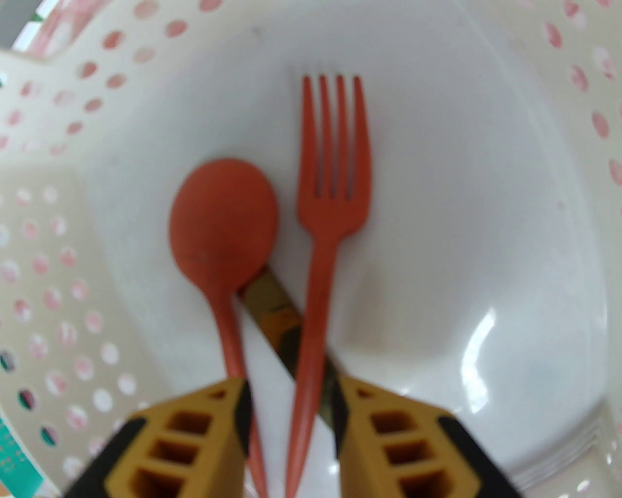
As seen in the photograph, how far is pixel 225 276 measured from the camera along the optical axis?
105 millimetres

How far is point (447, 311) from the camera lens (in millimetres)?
92

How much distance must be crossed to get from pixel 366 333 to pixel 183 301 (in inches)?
2.69

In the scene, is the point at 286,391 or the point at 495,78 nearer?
the point at 495,78

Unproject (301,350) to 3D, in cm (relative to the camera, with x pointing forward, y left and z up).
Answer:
(10.1, -0.3, -3.8)

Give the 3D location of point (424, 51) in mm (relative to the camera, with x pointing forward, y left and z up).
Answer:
(83, -42, 57)

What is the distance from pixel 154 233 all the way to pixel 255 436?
3.70 inches

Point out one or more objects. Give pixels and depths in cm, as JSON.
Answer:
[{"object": "spoon", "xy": [223, 219], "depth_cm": 10.3}, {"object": "darker knife", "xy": [275, 311], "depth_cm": 10.6}, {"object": "fork", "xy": [333, 195], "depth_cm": 9.8}]

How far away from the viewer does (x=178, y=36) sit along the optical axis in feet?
0.301

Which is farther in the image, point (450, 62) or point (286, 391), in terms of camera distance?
point (286, 391)

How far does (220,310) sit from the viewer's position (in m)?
0.108

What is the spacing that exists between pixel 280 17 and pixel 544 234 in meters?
0.114

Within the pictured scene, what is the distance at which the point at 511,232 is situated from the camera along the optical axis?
0.084 m

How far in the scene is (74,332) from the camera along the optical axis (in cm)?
10.0

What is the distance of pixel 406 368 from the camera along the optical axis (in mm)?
98

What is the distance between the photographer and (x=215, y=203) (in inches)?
4.07

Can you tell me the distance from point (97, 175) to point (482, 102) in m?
0.152
